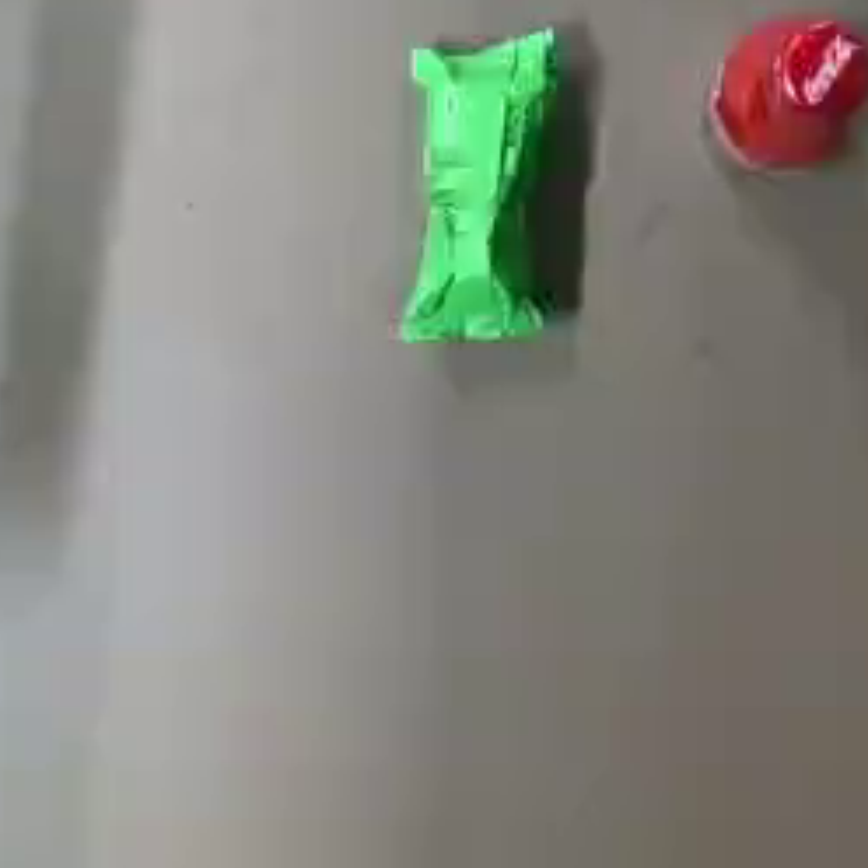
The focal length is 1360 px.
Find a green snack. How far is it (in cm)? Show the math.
Location: (491, 92)
Edge pixels: (471, 336), (484, 50)
Apparent size = √((484 - 471)² + (336 - 50)²) = 286 px
Real size ≈ 11.7 cm
Depth = focal length × real size / apparent size = 1360 × 11.7 / 286 = 55.6 cm
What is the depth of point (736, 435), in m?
0.587
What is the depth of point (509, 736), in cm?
60.7
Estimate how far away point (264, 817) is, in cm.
61.1
